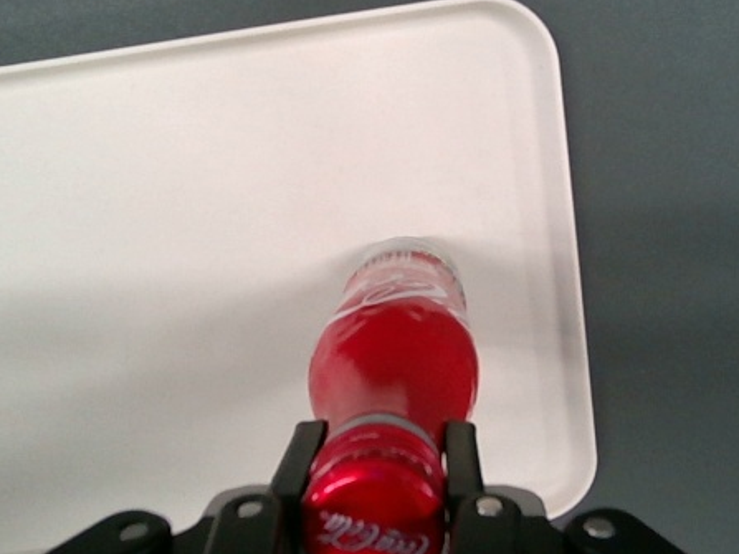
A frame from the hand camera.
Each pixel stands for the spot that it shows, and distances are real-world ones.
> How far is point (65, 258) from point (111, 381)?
6.5 cm
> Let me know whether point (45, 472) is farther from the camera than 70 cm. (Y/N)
N
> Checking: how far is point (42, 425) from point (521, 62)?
29.8 cm
